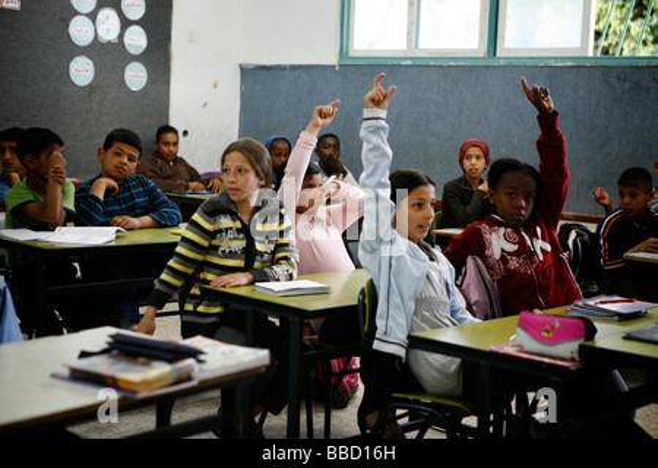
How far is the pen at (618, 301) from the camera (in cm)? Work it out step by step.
Edge pixels: (596, 302), (634, 300)
Actual size parallel to the image plane: about 13.0 cm
Apparent size = sqrt((634 - 596)^2 + (302 - 300)^2) = 38 px
Focal length: about 760 px
Depth = focal length * actual size / apparent size = 760 * 13.0 / 38 = 260.0 cm
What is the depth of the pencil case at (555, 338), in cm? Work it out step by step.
Edge pixels: (516, 328), (594, 337)
Actual size parallel to the image plane: about 20.3 cm
Apparent size = sqrt((594 - 516)^2 + (337 - 328)^2) = 79 px
Depth = focal length * actual size / apparent size = 760 * 20.3 / 79 = 195.3 cm
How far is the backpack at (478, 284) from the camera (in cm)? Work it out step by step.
Edge pixels: (467, 256), (500, 317)
Actual size parallel to the image plane: about 24.1 cm
Apparent size = sqrt((500 - 467)^2 + (317 - 256)^2) = 69 px
Depth = focal length * actual size / apparent size = 760 * 24.1 / 69 = 265.4 cm
